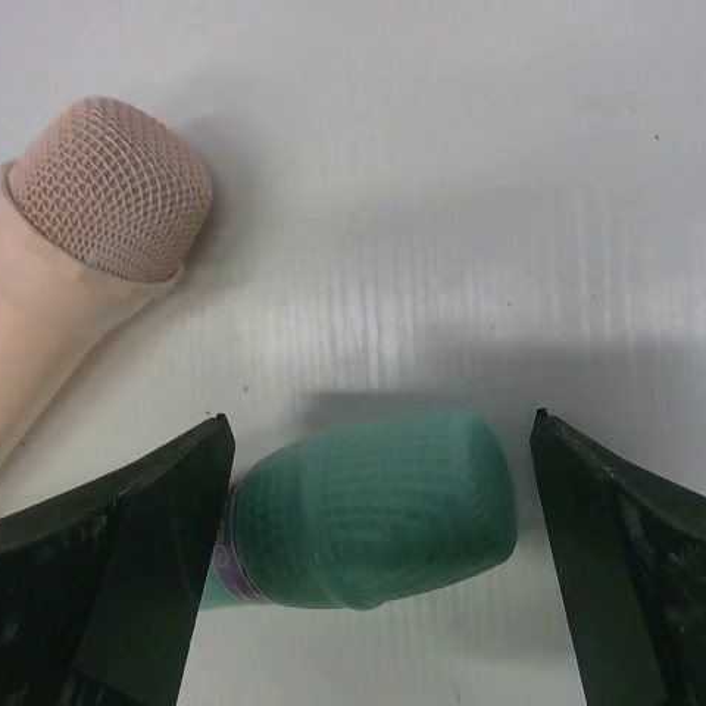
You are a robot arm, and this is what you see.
Q: The gripper must shift which way to line up with the microphone at (x=102, y=206), left or right?
A) left B) right
A: A)
Q: Along the direction of approach, how far does the microphone at (x=102, y=206) lie ahead of the tips?
A) 51 millimetres B) 34 millimetres C) 77 millimetres D) 22 millimetres
A: B)
